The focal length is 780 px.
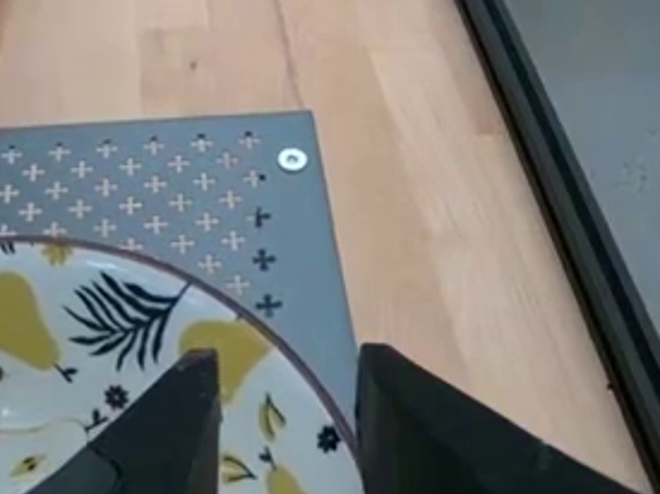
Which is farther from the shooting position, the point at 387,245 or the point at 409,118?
the point at 409,118

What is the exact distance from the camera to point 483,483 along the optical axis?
0.069 m

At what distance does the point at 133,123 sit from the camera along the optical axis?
0.263 metres

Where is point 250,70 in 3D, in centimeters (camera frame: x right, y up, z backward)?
(-4.9, 10.7, -46.9)

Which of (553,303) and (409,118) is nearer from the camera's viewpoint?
(553,303)

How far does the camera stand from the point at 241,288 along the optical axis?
0.763ft

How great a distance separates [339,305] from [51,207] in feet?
0.317

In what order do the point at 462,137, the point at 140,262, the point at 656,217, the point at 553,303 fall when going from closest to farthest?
the point at 140,262 → the point at 553,303 → the point at 462,137 → the point at 656,217

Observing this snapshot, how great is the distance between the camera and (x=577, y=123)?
5.530 ft

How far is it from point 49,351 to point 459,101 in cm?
36.5

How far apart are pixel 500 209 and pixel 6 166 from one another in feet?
0.882

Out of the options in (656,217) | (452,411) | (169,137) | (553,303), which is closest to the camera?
(452,411)

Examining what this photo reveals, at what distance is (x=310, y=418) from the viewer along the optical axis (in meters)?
0.138

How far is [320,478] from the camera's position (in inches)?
5.36

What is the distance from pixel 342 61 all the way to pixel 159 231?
0.887 ft

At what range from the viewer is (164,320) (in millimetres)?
149

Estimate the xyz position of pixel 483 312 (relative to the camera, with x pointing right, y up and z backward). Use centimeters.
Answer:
(7.3, -3.2, -39.6)

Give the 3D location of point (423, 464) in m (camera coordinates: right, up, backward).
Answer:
(0.009, -0.022, -0.080)

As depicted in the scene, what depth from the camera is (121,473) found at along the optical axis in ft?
0.218

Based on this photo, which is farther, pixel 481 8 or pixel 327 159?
pixel 481 8

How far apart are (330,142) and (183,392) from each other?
14.41 inches

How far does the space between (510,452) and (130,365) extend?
95mm

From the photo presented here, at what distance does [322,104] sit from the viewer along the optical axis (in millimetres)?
459
